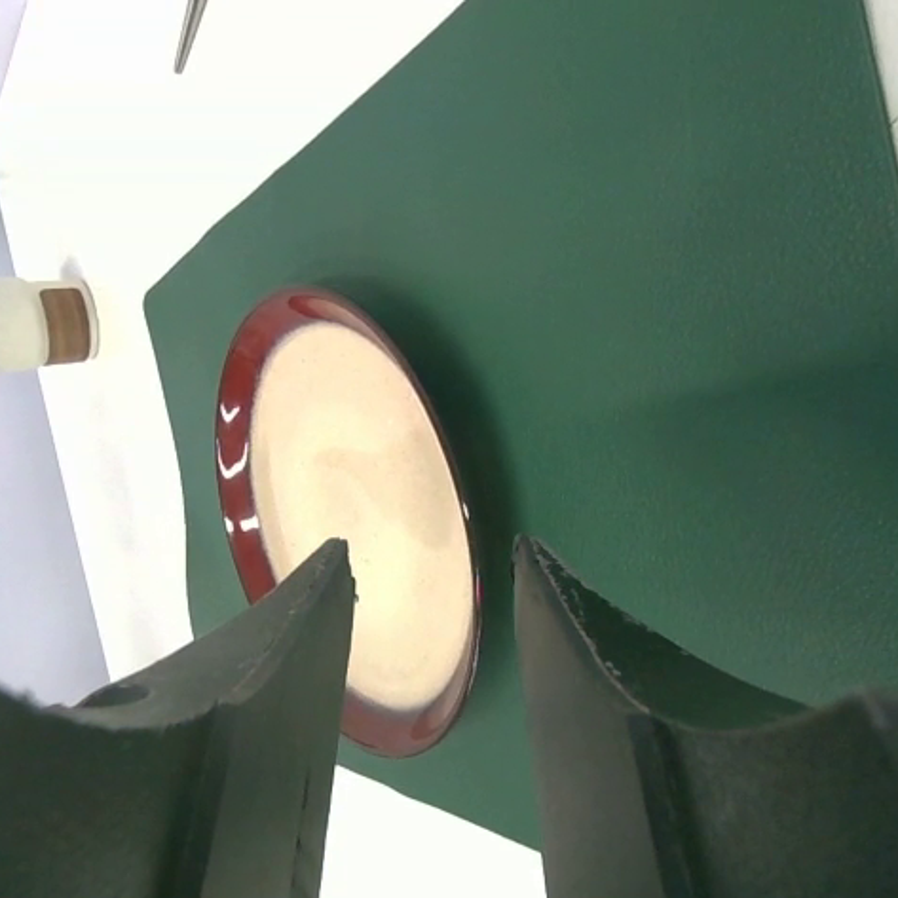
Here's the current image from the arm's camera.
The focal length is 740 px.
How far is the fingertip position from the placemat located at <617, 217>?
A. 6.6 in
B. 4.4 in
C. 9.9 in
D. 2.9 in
B.
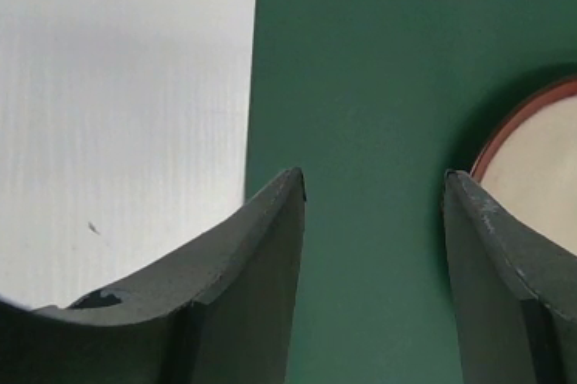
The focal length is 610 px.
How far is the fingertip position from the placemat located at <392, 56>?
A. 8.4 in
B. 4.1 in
A.
